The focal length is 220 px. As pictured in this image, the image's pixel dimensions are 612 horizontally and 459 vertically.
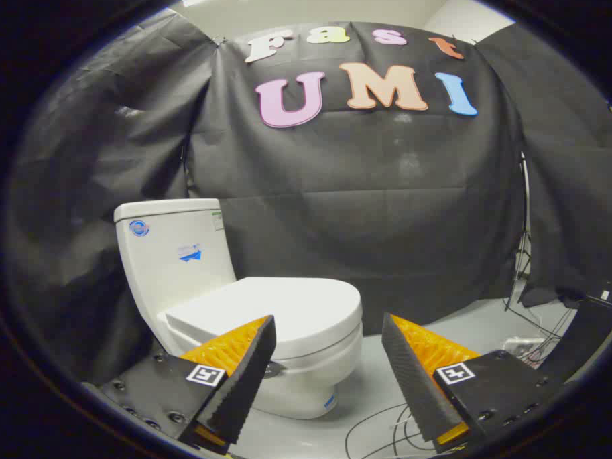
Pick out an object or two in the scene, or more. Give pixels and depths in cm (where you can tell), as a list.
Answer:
- floor [476,327]: 70.4 cm
- tank [174,253]: 52.8 cm
- toilet [248,300]

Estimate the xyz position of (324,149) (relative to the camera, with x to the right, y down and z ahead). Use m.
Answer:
(0.065, -0.353, 0.795)

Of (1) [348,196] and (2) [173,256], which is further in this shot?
(1) [348,196]

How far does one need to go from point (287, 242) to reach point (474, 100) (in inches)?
46.99

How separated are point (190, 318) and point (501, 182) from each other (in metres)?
1.253

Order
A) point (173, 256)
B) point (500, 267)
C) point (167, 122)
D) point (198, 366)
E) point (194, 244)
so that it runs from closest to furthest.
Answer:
point (198, 366) → point (173, 256) → point (194, 244) → point (167, 122) → point (500, 267)

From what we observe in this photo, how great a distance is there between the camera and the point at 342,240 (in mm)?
835

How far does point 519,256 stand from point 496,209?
0.432 m

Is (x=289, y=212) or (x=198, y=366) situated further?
(x=289, y=212)

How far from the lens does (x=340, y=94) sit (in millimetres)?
746

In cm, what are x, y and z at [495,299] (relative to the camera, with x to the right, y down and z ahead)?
(117.2, 51.0, 92.7)

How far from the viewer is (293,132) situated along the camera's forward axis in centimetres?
80.3

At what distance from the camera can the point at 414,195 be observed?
0.761m

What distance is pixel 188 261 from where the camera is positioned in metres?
0.566

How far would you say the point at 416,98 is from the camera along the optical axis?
68.6 centimetres

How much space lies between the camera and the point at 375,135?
75.6cm

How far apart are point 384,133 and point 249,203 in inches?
24.84

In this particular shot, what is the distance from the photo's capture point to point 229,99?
82.4cm
